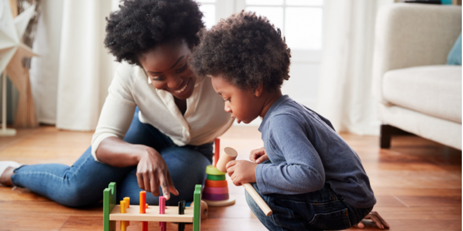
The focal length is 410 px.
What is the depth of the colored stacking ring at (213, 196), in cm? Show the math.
Endpoints: (202, 196), (228, 197)
Real span ≈ 8.9 cm
Span in pixels = √((228 − 202)² + (197 − 196)²) = 26 px
Distance = focal length × real span ÷ span in pixels = 410 × 8.9 ÷ 26 = 140.3 cm
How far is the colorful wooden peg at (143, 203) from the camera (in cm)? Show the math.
Endpoints: (142, 190), (142, 213)
Real span ≈ 5.2 cm
Span in pixels = 213 − 190 = 23 px
Distance = focal length × real span ÷ span in pixels = 410 × 5.2 ÷ 23 = 92.7 cm
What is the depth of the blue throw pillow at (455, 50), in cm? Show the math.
Endpoints: (460, 32), (459, 65)
Real span ≈ 15.9 cm
Span in pixels = √((460 − 459)² + (65 − 32)²) = 33 px
Distance = focal length × real span ÷ span in pixels = 410 × 15.9 ÷ 33 = 197.5 cm
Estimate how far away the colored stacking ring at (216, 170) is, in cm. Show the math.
Endpoints: (205, 168), (225, 172)
Real span ≈ 6.7 cm
Span in pixels = √((225 − 205)² + (172 − 168)²) = 20 px
Distance = focal length × real span ÷ span in pixels = 410 × 6.7 ÷ 20 = 137.3 cm
